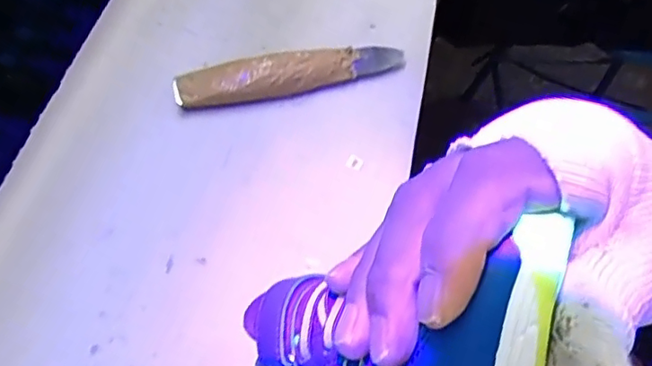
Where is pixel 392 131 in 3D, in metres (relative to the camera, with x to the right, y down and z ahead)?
(0.046, -0.036, 0.390)

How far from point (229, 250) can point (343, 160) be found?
98mm

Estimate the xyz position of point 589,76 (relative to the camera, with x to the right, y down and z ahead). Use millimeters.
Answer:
(630, -255, 1330)

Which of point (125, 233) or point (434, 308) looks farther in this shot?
point (125, 233)

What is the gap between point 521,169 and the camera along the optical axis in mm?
155

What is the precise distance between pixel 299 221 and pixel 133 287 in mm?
107

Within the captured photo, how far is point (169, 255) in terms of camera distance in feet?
1.103

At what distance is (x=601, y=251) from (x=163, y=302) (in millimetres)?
238

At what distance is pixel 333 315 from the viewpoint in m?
0.210

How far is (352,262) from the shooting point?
20.7 cm

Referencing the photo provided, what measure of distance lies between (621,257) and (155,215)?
267mm

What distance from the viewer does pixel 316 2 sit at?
46.1 centimetres

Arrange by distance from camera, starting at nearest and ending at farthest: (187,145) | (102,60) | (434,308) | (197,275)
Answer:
1. (434,308)
2. (197,275)
3. (187,145)
4. (102,60)

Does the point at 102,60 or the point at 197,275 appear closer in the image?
the point at 197,275

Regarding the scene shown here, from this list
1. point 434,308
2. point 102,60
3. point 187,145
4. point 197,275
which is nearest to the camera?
point 434,308

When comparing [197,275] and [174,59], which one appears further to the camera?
[174,59]

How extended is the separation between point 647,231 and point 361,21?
322mm

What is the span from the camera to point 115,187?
0.360m

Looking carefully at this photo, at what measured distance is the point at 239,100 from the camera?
1.283 feet

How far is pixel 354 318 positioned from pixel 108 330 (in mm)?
186

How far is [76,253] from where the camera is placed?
33.4 cm

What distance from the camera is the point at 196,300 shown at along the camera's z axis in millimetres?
323

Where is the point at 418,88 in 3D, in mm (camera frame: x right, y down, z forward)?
(69, -70, 413)
